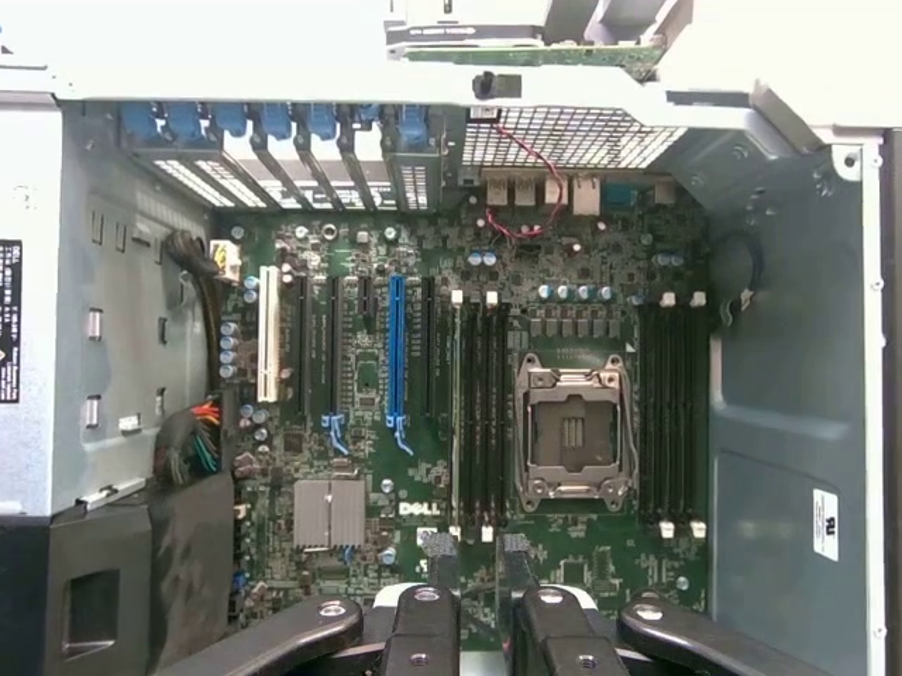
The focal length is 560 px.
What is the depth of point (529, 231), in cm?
35.9
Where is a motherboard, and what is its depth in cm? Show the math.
Position in the image: (446, 372)
Edge pixels: (240, 432), (705, 410)
Span in pixels = √((705 - 240)² + (432 - 410)²) = 466 px
Real span ≈ 30.5 cm
Depth = focal length · real span / span in pixels = 560 · 30.5 / 466 = 36.7 cm
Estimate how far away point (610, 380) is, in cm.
36.2
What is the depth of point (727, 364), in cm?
35.1
